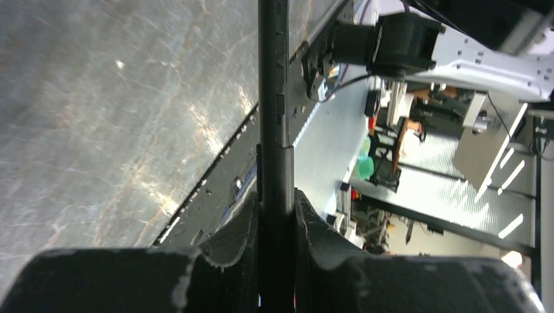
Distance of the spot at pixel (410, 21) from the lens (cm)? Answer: 36.6 centimeters
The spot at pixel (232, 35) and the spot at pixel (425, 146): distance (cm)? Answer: 435.7 centimeters
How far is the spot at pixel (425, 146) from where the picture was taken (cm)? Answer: 405.2 centimeters
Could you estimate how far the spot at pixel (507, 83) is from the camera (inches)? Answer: 15.1 inches
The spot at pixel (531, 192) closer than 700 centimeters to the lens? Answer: yes
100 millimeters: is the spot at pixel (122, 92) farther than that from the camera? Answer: yes
